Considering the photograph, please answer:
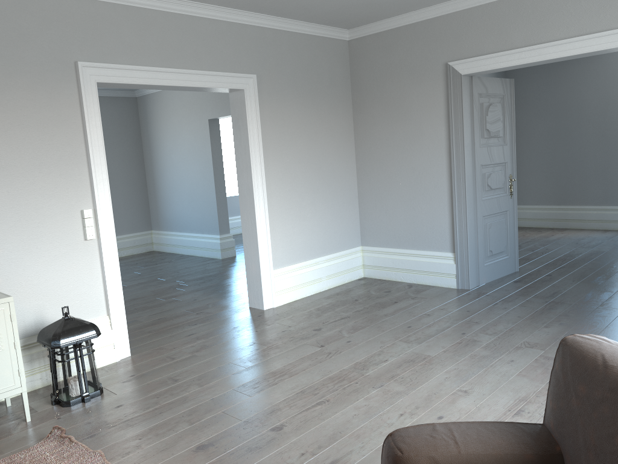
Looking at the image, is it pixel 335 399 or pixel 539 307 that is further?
pixel 539 307

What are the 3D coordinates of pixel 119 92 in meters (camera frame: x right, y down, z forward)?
(-3.13, -2.25, 8.84)

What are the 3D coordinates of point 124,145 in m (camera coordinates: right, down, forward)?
(-3.11, -1.39, 8.99)

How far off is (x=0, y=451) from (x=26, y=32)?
258cm

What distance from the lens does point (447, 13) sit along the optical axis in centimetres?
504

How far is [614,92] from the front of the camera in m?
7.73

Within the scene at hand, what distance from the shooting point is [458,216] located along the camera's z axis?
17.2 feet

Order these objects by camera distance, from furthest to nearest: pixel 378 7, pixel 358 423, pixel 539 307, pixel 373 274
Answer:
1. pixel 373 274
2. pixel 378 7
3. pixel 539 307
4. pixel 358 423

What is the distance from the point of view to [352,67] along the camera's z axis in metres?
5.91

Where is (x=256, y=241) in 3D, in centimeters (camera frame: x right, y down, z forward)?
(-49, 12, 505)

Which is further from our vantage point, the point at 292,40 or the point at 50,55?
the point at 292,40

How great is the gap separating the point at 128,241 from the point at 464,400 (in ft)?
23.8

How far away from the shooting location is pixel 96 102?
3879 mm

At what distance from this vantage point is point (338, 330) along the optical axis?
171 inches

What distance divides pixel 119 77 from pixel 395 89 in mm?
2814

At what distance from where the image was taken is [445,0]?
492cm

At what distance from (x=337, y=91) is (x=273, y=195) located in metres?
1.47

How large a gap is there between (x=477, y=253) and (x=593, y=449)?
4053 mm

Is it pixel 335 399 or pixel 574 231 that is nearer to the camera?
pixel 335 399

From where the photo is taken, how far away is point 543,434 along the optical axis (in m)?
1.66

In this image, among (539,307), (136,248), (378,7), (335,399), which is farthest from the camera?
(136,248)

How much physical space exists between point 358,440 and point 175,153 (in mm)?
6738

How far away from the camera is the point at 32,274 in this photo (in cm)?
362
